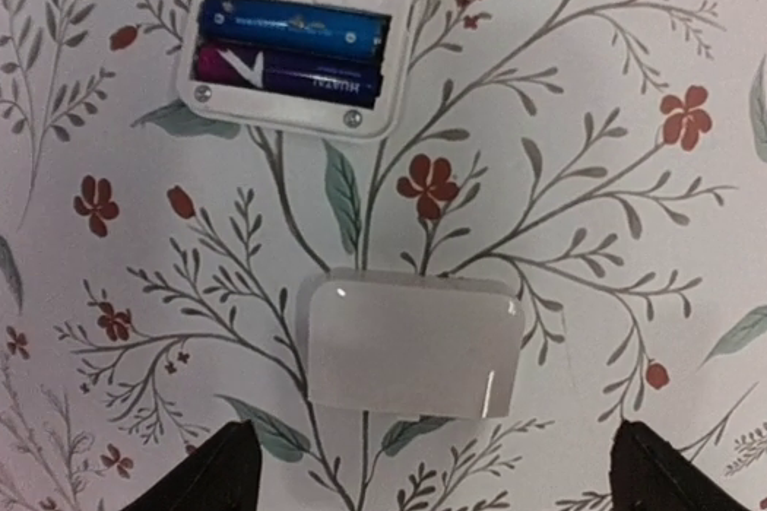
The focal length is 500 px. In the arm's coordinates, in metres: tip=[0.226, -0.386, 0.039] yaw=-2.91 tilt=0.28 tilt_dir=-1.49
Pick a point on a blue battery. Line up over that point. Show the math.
Blue battery: pixel (265, 22)
Going straight down, the gripper lands at: (430, 385)
Error right in the picture ≈ -0.037 m
Error up in the picture ≈ 0.089 m
Picture right, in the arm's axes = (cos(yaw), sin(yaw)) = (cos(-2.91), sin(-2.91)) = (-0.973, -0.230)
Picture up, in the arm's axes = (-sin(yaw), cos(yaw)) = (0.230, -0.973)
Move = error right × picture right + error up × picture up = -0.037 × (-0.973, -0.230) + 0.089 × (0.230, -0.973) = (0.056, -0.078) m
Target = tip + move = (0.226, -0.386) + (0.056, -0.078) = (0.282, -0.464) m
Length of the move = √(0.056² + (-0.078)²) = 0.096 m
Already lined up (within 0.02 m)? 0.096 ≥ 0.02, so no
